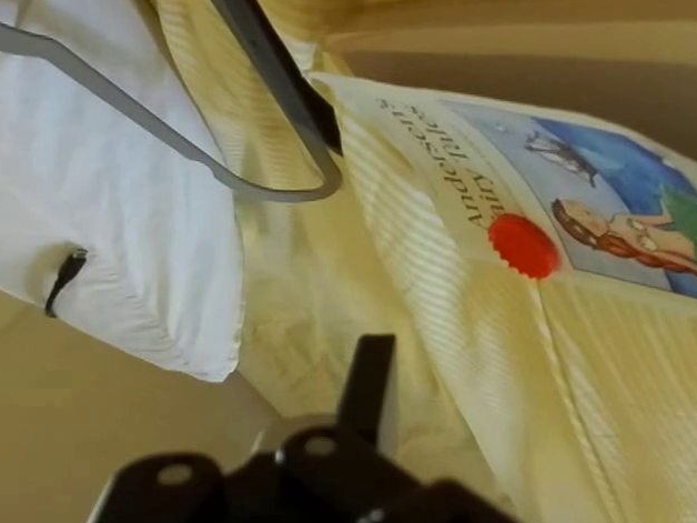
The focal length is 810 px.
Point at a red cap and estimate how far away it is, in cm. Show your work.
Position in the image: (519, 240)
Edges: (496, 219), (551, 274)
Size in pixels = sqrt((551 - 496)^2 + (274 - 219)^2) = 78 px
Physical size ≈ 3.2 cm
Depth = focal length * physical size / size in pixels = 810 * 3.2 / 78 = 33.2 cm
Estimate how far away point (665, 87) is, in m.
0.218
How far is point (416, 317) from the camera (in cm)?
50.1
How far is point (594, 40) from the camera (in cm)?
22.4
